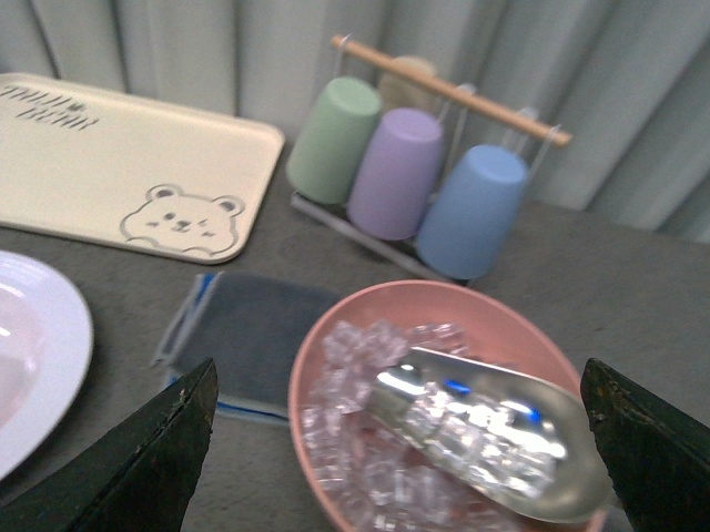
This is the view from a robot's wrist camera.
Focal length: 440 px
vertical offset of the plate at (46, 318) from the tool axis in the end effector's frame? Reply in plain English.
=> Shift 13.1cm down.
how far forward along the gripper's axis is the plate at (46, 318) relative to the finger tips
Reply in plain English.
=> 19.8cm or so.
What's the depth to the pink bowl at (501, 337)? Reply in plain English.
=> It's about 33.9cm away.
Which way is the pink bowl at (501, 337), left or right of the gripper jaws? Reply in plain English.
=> Should be right.
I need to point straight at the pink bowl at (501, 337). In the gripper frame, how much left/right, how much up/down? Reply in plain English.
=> Go 10.4cm to the right and 14.4cm down.
